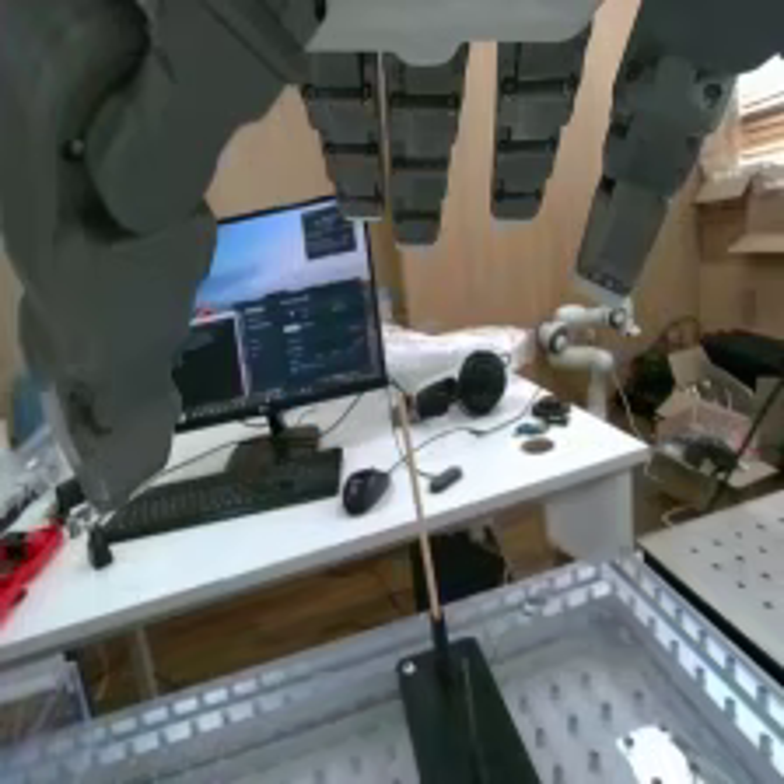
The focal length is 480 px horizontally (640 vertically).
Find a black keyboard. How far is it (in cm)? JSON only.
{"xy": [313, 477], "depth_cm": 88.8}
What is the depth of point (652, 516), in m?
2.15
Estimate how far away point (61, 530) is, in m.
0.87
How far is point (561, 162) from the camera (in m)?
2.72
